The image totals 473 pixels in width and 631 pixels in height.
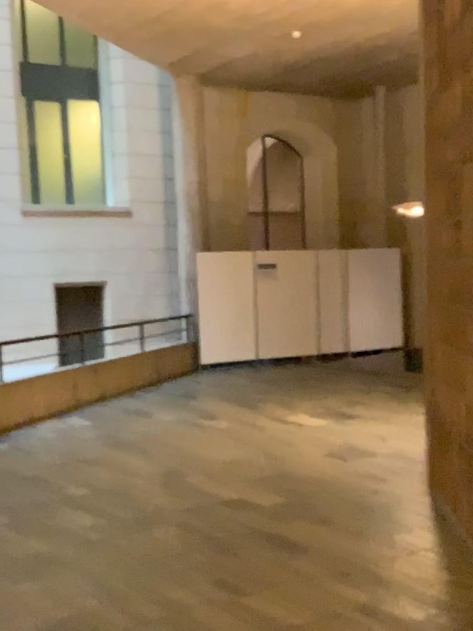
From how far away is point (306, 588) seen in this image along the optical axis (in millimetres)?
4384

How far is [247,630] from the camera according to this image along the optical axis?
3902mm

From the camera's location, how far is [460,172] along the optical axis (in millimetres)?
4579

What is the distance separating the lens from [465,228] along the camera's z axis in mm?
4593

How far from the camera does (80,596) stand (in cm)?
441
